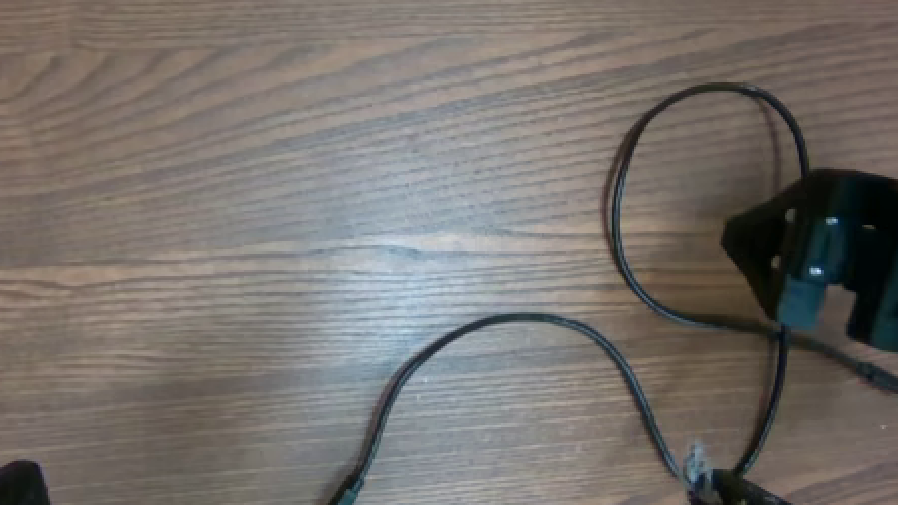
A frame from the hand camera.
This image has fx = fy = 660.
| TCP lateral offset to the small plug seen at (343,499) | Left by 0.017 m |
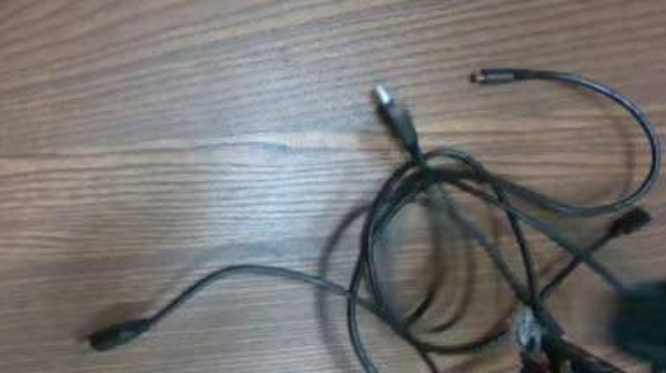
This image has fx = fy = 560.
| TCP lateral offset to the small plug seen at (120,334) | Left by 0.082 m |
